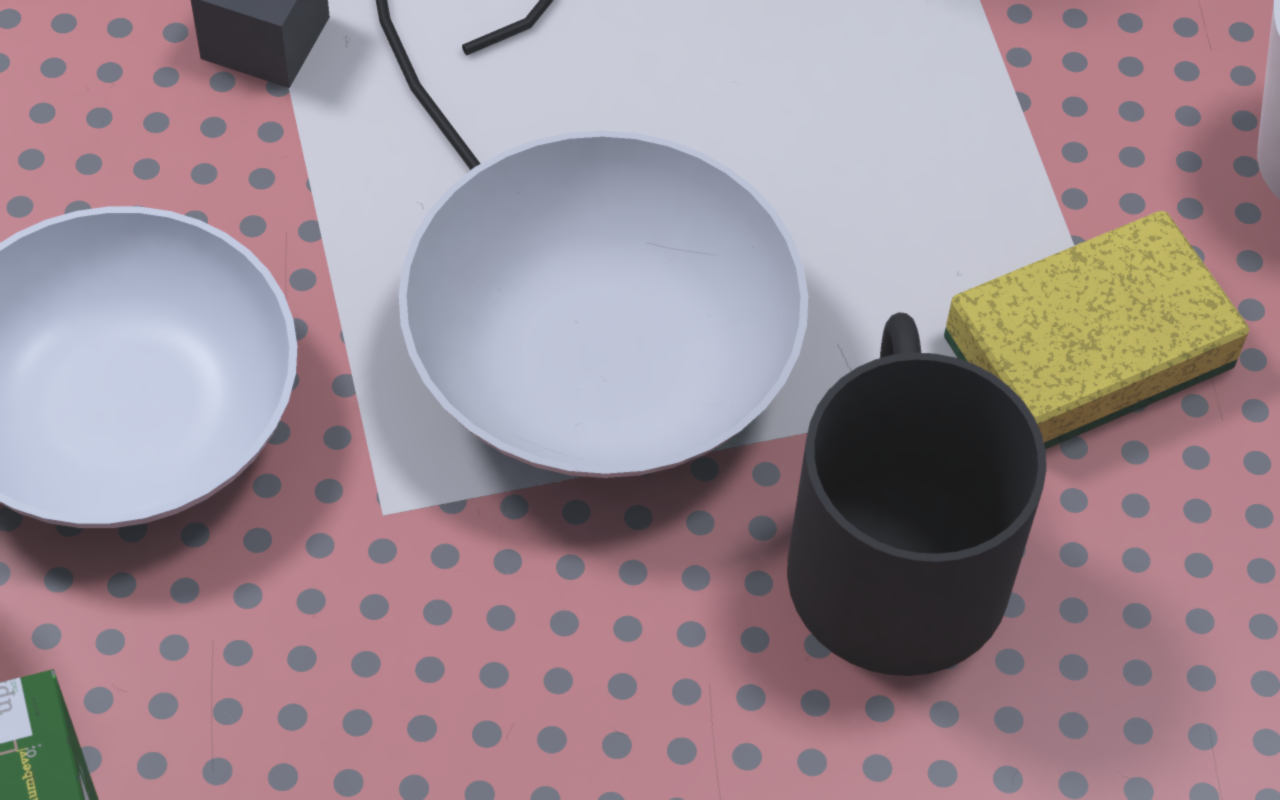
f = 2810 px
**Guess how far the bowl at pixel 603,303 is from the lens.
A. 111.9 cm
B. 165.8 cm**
A

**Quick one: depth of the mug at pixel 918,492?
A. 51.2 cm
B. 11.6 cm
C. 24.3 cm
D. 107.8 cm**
D

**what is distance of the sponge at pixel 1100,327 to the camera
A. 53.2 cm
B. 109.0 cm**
B

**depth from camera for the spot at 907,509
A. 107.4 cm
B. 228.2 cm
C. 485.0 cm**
A

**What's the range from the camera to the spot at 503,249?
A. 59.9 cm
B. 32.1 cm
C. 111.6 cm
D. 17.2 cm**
C

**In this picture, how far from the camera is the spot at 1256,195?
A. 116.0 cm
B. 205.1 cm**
A

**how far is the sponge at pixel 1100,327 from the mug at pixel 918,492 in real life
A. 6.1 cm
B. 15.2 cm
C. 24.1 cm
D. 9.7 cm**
D

